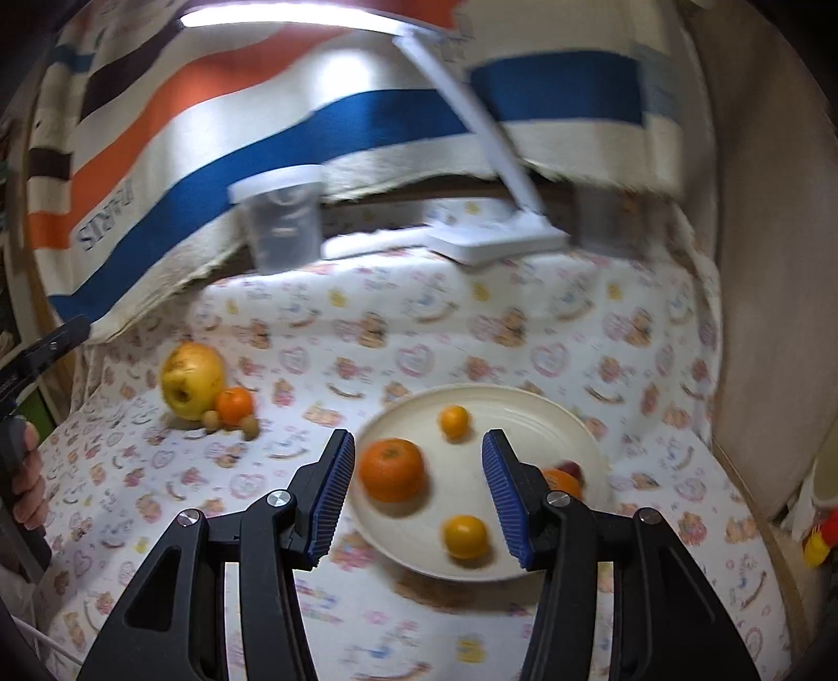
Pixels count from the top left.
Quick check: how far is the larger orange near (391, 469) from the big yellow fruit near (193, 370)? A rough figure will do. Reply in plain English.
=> I'd say 250 mm.
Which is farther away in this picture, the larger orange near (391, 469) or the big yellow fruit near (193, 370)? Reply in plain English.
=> The big yellow fruit is the farther one.
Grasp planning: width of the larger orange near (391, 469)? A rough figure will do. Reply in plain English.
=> 45 mm or so.
